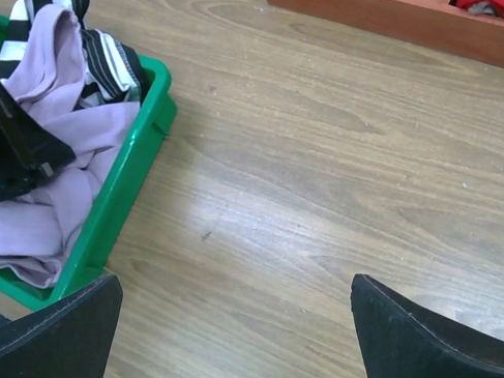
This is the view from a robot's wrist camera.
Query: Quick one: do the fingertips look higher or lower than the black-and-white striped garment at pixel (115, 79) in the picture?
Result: In the picture, the fingertips appear lower than the black-and-white striped garment at pixel (115, 79).
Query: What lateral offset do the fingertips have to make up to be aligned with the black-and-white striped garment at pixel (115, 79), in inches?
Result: Looks like 4.5 inches left.
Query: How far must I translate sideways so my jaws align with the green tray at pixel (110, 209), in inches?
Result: Just about 4.6 inches left.
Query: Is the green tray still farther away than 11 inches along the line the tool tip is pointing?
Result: No.
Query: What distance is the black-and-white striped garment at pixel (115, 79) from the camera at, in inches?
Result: About 14.3 inches.
